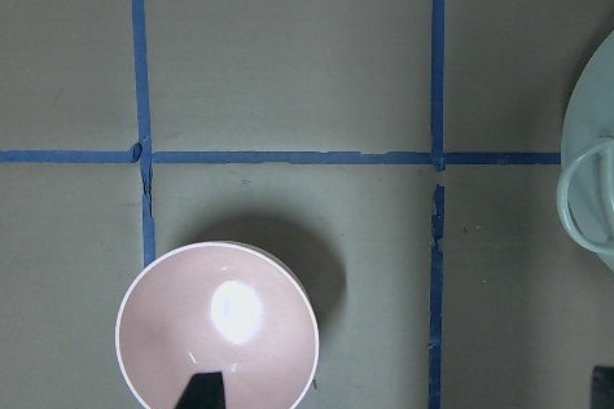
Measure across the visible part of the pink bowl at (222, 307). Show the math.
True span ≈ 14.9 cm
Edge pixels: (120, 311), (317, 361)
Apparent span = √((317 − 120)² + (361 − 311)²) = 203 px
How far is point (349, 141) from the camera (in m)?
0.489
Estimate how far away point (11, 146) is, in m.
0.495
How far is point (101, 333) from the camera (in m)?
0.512
